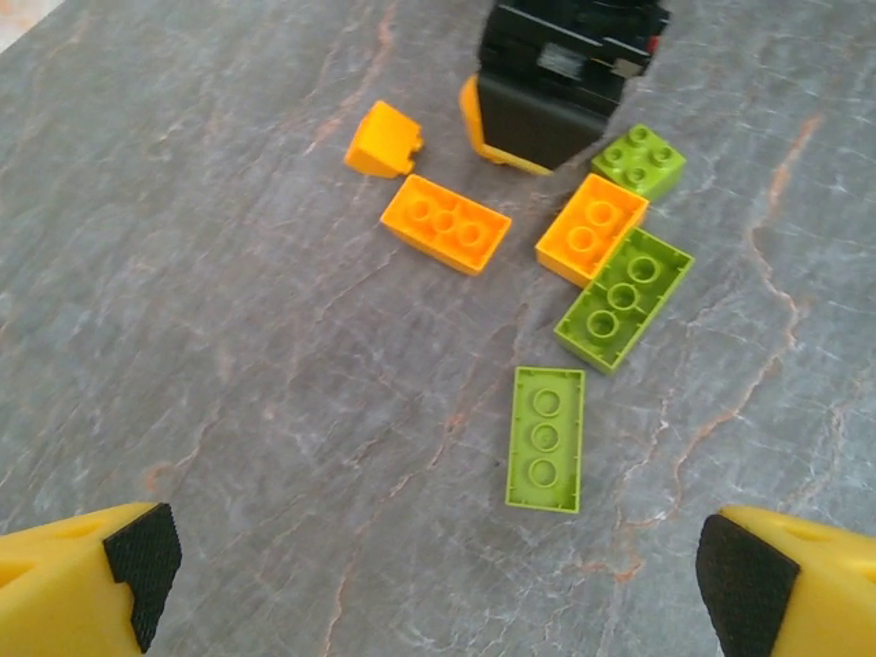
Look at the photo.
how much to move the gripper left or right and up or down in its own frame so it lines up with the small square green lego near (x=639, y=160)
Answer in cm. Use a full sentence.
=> It's 9.9 centimetres right and 3.2 centimetres up in the gripper's frame.
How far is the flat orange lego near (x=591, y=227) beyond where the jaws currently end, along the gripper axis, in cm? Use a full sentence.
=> The approach depth from the fingertips to the flat orange lego near (x=591, y=227) is about 18.8 centimetres.
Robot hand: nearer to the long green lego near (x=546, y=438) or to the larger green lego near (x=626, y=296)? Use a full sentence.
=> When the long green lego near (x=546, y=438) and the larger green lego near (x=626, y=296) are compared by distance to the fingertips, the closer is the long green lego.
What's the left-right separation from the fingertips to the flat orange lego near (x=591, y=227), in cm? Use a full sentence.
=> Compared with the fingertips, the flat orange lego near (x=591, y=227) sits off to the side by 7.4 centimetres right.
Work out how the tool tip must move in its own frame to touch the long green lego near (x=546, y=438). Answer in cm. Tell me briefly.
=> Go 5.0 centimetres right, 8.1 centimetres down and 13.3 centimetres forward.
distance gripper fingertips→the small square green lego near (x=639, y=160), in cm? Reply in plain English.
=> Straight-line range from the fingertips to the small square green lego near (x=639, y=160): 23.3 centimetres.
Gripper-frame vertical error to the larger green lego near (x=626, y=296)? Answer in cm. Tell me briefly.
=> The gripper should go 2.4 centimetres down.
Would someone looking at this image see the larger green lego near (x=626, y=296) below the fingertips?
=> No.
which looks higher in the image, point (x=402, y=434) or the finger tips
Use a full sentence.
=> Point (x=402, y=434) is higher in the image.
